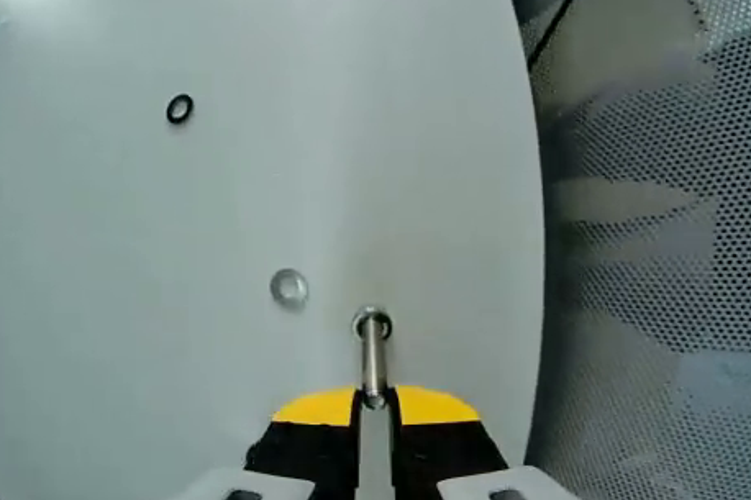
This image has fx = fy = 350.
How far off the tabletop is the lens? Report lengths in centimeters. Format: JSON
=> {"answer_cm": 18}
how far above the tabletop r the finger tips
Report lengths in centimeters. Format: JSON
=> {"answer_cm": 5}
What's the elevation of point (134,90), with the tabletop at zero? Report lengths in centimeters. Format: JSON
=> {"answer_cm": 0}
